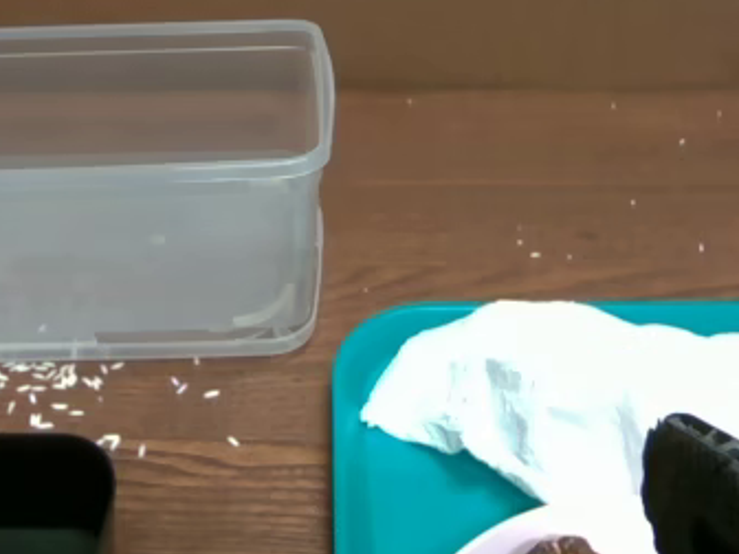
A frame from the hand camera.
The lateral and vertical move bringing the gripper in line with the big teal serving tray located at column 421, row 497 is 4.3 cm right and 15.1 cm down.
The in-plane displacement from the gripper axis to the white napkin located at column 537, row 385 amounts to 8.5 cm right and 10.9 cm down.
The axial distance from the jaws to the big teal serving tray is 11.9 cm.
